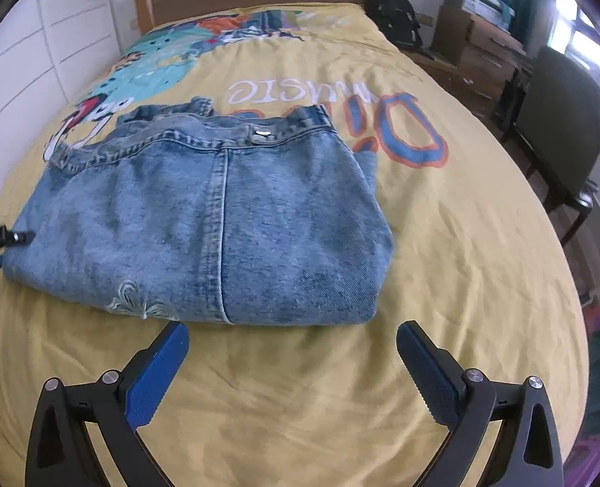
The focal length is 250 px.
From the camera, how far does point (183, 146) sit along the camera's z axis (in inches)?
8.97

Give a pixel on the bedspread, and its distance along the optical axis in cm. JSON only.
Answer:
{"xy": [461, 256], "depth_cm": 20.0}

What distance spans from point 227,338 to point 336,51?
77.9 cm

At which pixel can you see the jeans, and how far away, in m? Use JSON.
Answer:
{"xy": [218, 220], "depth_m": 0.182}

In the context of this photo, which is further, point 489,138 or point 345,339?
point 489,138

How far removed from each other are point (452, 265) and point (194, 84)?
543 millimetres

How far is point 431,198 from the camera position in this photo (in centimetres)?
23.5

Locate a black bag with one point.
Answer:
[392,15]

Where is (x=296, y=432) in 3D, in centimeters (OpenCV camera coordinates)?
(-0.1, 12.5, 13.0)

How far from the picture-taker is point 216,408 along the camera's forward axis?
0.446 ft

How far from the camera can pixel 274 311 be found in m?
0.152

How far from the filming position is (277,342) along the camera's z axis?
16.3 cm

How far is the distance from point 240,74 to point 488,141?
1.699ft

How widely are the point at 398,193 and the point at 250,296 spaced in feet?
0.585

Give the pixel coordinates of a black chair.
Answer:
[558, 111]

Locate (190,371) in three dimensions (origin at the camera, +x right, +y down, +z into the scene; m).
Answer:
(-0.078, 0.091, 0.148)

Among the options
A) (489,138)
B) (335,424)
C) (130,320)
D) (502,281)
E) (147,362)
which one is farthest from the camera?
(489,138)

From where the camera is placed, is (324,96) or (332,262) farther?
(324,96)

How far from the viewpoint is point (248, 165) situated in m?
0.229

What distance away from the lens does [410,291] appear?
7.19 inches

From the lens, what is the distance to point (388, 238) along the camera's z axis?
0.172m
